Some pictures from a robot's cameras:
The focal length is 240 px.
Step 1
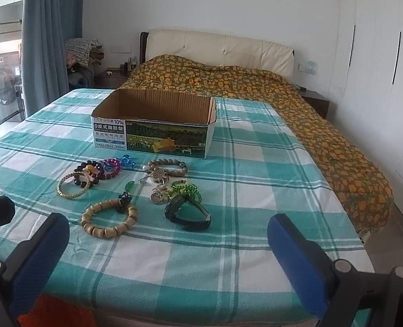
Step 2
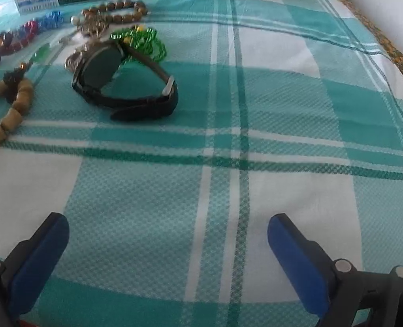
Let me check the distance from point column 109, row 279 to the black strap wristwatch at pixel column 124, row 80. 0.14 metres.
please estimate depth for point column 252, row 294 0.11 metres.
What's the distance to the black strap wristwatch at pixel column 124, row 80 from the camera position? 0.17 metres.
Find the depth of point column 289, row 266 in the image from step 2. 0.09 metres.
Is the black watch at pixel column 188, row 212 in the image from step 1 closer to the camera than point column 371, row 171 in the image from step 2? No.
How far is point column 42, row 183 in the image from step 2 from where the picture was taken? 0.13 metres.
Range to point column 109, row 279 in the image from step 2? 0.10 metres.
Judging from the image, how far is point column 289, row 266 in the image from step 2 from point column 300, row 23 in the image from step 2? 0.28 metres.
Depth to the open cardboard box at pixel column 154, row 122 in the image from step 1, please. 0.52 metres.
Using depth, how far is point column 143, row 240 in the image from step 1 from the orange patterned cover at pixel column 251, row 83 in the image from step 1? 2.24 metres.
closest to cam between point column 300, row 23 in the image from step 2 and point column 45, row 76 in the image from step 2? Point column 45, row 76 in the image from step 2.
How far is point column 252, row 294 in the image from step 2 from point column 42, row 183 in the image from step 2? 0.14 metres.
